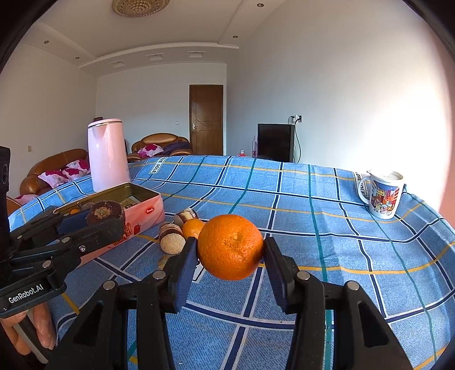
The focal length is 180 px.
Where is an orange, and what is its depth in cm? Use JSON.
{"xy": [229, 242], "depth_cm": 10.4}
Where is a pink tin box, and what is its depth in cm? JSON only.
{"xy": [142, 204], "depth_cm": 25.3}
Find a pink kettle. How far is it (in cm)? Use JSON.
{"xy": [109, 170], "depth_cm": 42.7}
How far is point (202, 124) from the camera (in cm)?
425.1
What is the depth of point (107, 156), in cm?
41.2
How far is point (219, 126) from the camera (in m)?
4.40
